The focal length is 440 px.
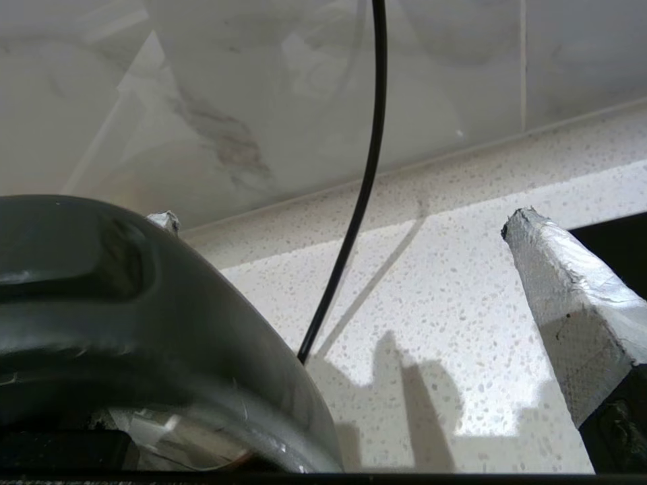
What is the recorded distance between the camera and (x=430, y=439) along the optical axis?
246 mm

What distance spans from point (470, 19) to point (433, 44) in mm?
26

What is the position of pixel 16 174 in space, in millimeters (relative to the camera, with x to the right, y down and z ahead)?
(-252, -56, 348)

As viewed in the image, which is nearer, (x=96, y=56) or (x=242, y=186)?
(x=96, y=56)

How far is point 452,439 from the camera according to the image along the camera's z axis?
24.3 centimetres

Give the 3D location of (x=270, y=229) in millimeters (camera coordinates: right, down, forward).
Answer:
(-47, -11, 384)

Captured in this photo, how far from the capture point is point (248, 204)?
377mm

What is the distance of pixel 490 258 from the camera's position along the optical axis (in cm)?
32.4

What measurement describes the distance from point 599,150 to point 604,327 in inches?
11.76

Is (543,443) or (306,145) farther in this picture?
(306,145)

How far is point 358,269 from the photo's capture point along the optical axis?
13.96 inches

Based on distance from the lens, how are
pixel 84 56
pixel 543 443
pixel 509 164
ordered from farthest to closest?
pixel 509 164 > pixel 84 56 > pixel 543 443

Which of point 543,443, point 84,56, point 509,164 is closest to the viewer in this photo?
point 543,443

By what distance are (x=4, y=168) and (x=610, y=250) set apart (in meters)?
0.45

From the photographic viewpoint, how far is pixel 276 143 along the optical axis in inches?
13.30

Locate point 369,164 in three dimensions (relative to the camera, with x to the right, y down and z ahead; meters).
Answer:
(0.035, -0.059, 0.338)

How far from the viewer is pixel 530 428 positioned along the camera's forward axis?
236 millimetres

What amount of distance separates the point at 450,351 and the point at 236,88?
8.96 inches

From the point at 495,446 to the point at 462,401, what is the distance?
0.096ft

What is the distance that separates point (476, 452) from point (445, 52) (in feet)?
0.81

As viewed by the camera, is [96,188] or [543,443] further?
[96,188]

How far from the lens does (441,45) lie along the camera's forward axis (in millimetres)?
294

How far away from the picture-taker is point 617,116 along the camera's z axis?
311mm
